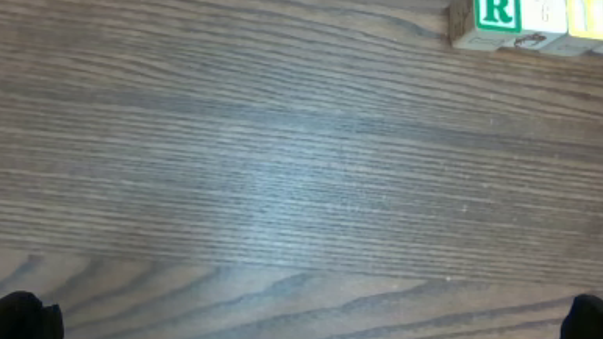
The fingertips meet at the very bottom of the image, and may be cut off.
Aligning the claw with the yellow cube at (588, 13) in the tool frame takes 7.1 inches to the right and 0.4 inches up.
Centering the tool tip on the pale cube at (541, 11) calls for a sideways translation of 5.8 inches to the right.
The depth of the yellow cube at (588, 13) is 12.0 inches.
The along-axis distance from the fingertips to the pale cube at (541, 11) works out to 9.2 inches.
